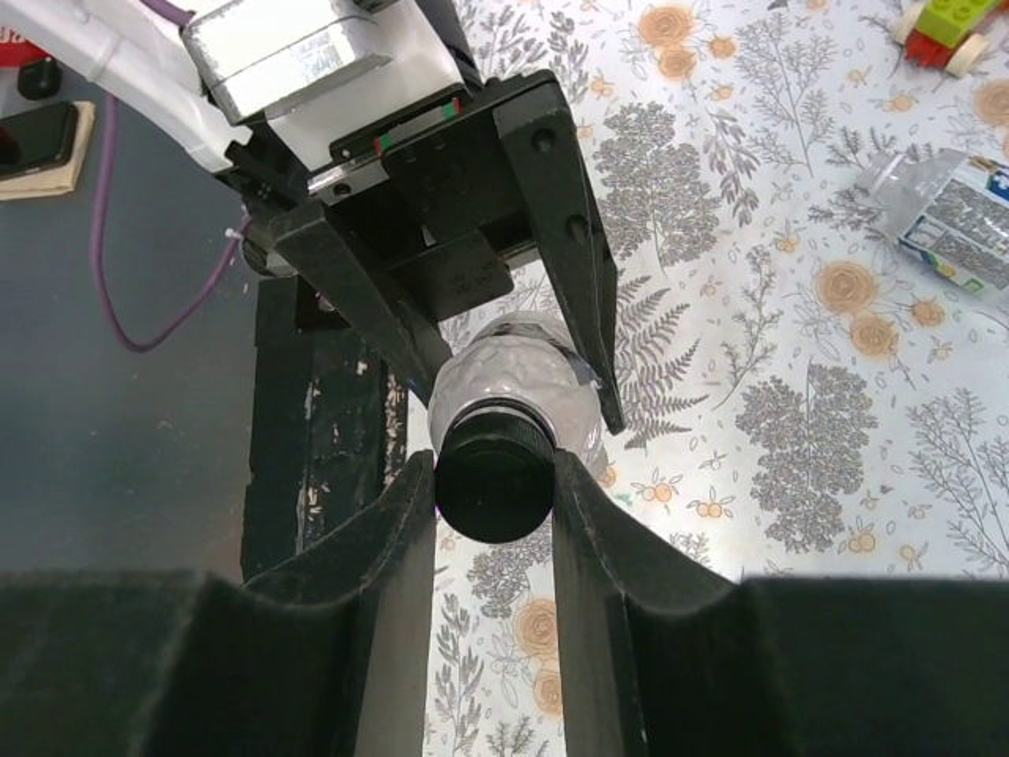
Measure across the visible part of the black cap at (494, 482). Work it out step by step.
Physical size ≈ 3.2 cm
Opposite edges: (494, 412), (494, 543)
Apparent size = 543 - 412 = 131 px
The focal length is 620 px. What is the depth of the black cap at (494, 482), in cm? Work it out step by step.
Depth = focal length × physical size / apparent size = 620 × 3.2 / 131 = 15.1 cm
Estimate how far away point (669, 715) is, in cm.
5.0
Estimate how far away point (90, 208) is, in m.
0.65
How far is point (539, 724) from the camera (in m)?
0.42
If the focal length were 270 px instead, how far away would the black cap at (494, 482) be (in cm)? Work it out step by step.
Depth = focal length × physical size / apparent size = 270 × 3.2 / 131 = 6.6 cm
